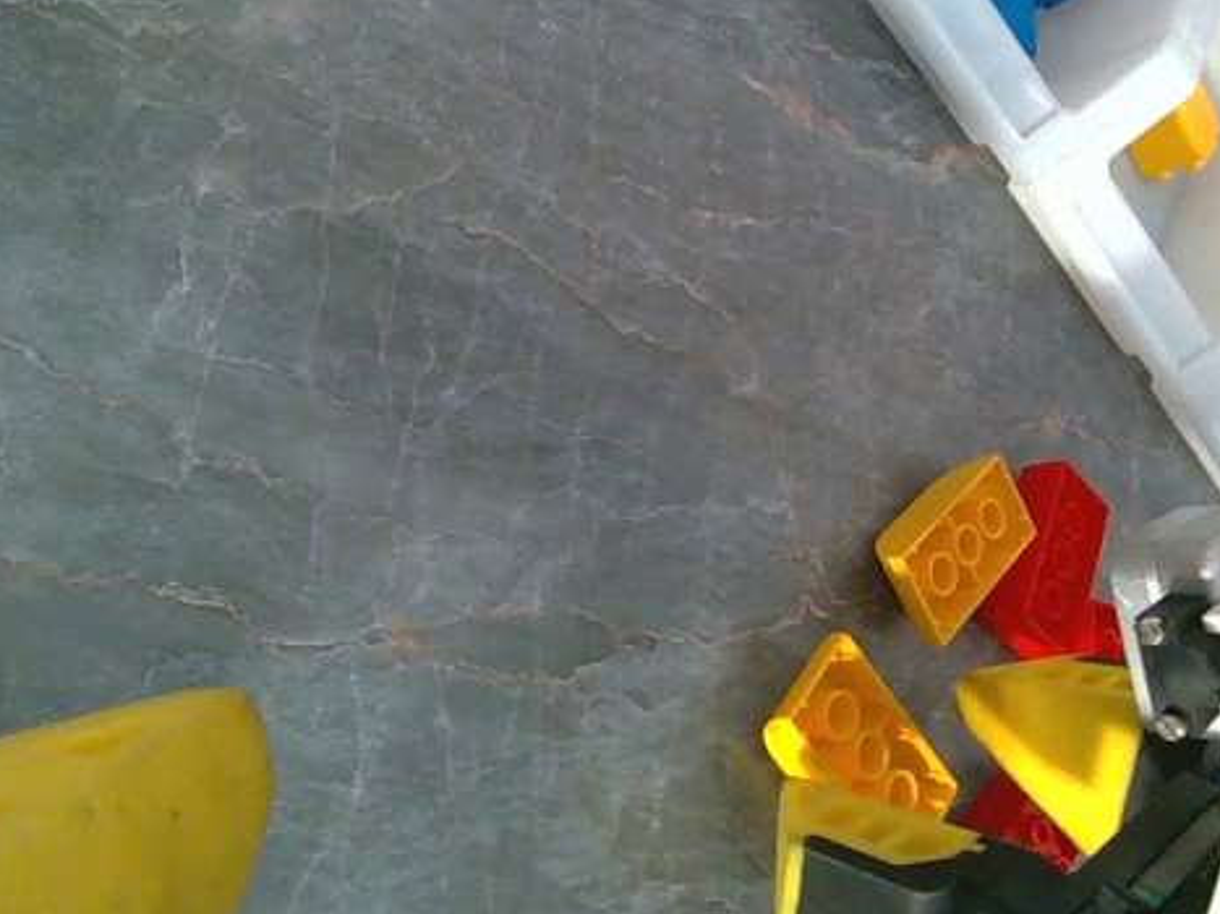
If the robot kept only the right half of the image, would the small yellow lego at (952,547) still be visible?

yes

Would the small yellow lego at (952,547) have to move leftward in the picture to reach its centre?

yes

